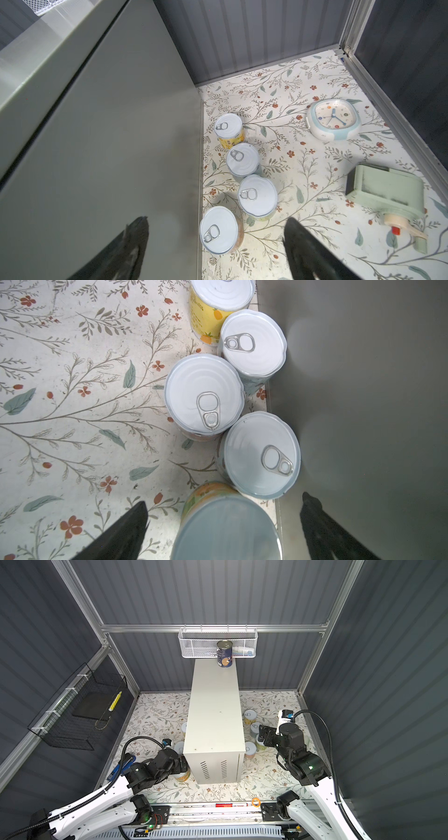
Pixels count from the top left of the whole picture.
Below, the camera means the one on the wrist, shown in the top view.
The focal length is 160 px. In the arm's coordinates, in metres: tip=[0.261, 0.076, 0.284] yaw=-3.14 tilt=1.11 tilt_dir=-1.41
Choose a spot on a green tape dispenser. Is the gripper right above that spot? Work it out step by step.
Green tape dispenser: at (385, 191)
Going straight down, the gripper lands at: (256, 246)
Gap right in the image ≈ 0.217 m
Gap up in the image ≈ 0.063 m
Image right, in the arm's axes = (cos(yaw), sin(yaw)) = (cos(-3.14), sin(-3.14)) = (-1.000, -0.002)
Image up, in the arm's axes = (-sin(yaw), cos(yaw)) = (0.002, -1.000)
Move = gap right · image right + gap up · image up = 0.217 · (-1.000, -0.002) + 0.063 · (0.002, -1.000) = (-0.217, -0.063) m
New position = tip + move = (0.261, 0.076) + (-0.217, -0.063) = (0.044, 0.013) m
Distance to move = √((-0.217)² + (-0.063)²) = 0.226 m
Lined up (within 0.02 m)? 0.226 ≥ 0.02, so no
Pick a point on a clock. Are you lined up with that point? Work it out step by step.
Clock: at (333, 119)
Going straight down, the gripper lands at: (256, 246)
Gap right in the image ≈ 0.212 m
Gap up in the image ≈ 0.224 m
Image right, in the arm's axes = (cos(yaw), sin(yaw)) = (cos(-3.14), sin(-3.14)) = (-1.000, -0.002)
Image up, in the arm's axes = (-sin(yaw), cos(yaw)) = (0.002, -1.000)
Move = gap right · image right + gap up · image up = 0.212 · (-1.000, -0.002) + 0.224 · (0.002, -1.000) = (-0.212, -0.224) m
New position = tip + move = (0.261, 0.076) + (-0.212, -0.224) = (0.049, -0.148) m
Distance to move = √((-0.212)² + (-0.224)²) = 0.308 m
Lined up (within 0.02 m)? 0.308 ≥ 0.02, so no
